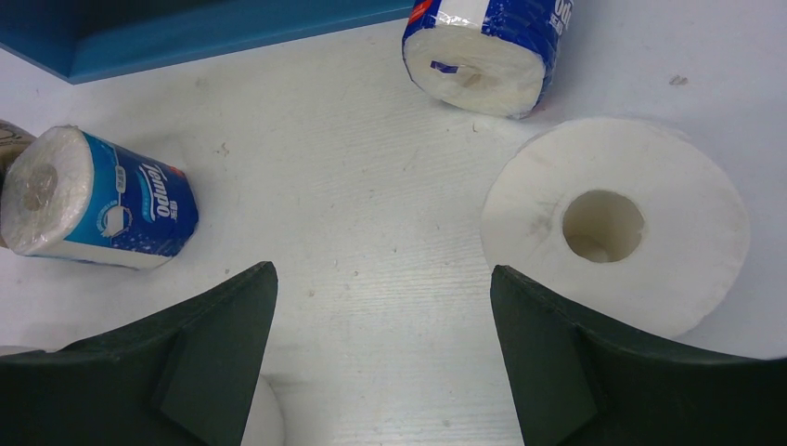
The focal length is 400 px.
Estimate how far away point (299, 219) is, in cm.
36.3
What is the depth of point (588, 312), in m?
0.098
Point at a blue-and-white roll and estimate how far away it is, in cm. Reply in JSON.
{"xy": [479, 44], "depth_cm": 24.2}
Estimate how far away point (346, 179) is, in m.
0.357
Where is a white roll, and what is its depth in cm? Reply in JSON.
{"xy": [615, 217], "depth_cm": 20.4}
